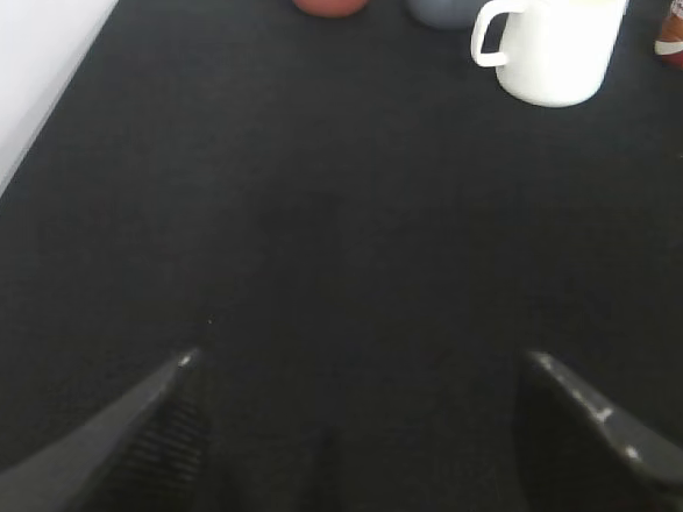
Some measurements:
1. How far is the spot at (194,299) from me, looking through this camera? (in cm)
35.0 centimeters.
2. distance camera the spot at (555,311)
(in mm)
About 341 millimeters from the camera.
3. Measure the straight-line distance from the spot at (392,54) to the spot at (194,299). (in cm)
Roughly 31.4 centimeters in a straight line.
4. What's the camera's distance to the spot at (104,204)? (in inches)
That's 16.0 inches.
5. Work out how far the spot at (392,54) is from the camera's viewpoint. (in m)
Approximately 0.533 meters.
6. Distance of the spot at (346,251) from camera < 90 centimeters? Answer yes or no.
Yes
